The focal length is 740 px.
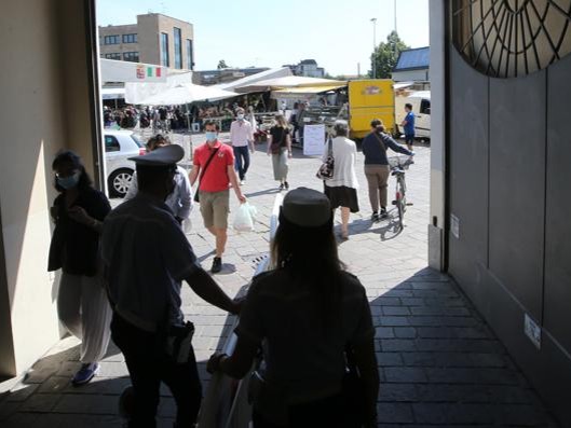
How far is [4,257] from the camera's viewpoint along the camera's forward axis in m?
5.25

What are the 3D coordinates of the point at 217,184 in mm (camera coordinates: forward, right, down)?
(8633, -791, -339)

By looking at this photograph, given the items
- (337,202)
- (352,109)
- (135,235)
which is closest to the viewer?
(135,235)

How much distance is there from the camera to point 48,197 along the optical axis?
235 inches

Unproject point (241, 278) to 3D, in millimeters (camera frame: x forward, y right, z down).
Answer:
(8316, -496, 724)

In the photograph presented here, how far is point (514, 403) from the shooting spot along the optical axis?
491cm

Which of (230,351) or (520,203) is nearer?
(230,351)

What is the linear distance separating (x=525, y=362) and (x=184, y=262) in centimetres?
296

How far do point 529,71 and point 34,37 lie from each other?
3.86 metres

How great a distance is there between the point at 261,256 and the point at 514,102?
14.7 feet

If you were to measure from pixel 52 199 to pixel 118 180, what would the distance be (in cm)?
978

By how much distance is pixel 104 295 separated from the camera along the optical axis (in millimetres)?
5199

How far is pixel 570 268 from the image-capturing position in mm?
4419

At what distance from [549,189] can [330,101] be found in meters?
33.5

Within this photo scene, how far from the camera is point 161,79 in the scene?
18.9 m

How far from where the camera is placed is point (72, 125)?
6467mm

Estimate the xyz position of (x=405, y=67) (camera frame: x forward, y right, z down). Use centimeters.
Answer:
(5506, 885, -1085)

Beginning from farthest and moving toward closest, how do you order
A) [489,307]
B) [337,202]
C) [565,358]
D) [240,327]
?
[337,202] → [489,307] → [565,358] → [240,327]

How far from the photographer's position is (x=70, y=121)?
6.46 metres

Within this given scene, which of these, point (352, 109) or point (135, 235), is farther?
point (352, 109)

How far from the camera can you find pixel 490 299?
6392 mm

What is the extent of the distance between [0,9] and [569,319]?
4.32 metres

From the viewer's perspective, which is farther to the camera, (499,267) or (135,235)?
(499,267)
